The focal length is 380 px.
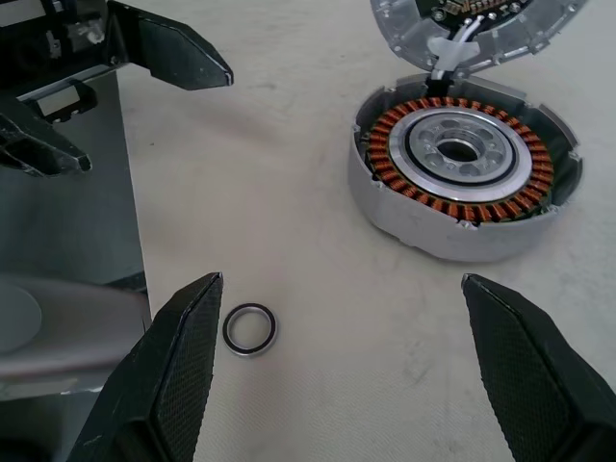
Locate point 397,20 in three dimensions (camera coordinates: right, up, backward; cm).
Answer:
(4.2, 9.2, -16.5)

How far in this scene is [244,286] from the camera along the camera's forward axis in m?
0.152

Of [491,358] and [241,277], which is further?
[241,277]

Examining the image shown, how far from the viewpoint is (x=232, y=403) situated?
0.125m

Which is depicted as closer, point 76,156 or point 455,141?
point 76,156

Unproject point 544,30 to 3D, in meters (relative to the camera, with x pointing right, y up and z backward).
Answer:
(0.104, 0.086, -0.160)

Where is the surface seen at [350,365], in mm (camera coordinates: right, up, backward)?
(17, -47, -131)

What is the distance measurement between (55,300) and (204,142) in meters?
0.225

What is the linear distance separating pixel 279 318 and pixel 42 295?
0.908ft

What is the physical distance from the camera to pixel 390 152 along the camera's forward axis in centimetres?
16.0

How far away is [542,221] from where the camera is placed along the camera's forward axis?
13.9 centimetres

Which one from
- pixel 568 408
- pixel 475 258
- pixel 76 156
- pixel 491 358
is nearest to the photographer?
pixel 568 408

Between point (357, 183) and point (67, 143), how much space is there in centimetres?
10.8

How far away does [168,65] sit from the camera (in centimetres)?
16.7

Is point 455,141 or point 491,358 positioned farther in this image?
point 455,141

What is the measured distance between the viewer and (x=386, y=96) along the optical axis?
181 millimetres

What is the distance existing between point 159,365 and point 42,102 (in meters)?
0.153

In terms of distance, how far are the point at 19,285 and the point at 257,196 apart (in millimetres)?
260

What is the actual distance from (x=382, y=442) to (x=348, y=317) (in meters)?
0.043

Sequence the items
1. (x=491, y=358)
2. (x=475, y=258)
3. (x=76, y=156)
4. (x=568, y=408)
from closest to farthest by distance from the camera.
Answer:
1. (x=568, y=408)
2. (x=491, y=358)
3. (x=76, y=156)
4. (x=475, y=258)

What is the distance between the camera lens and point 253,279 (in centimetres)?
15.4

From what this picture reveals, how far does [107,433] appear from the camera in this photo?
5.6 cm

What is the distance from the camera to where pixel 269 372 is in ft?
0.430
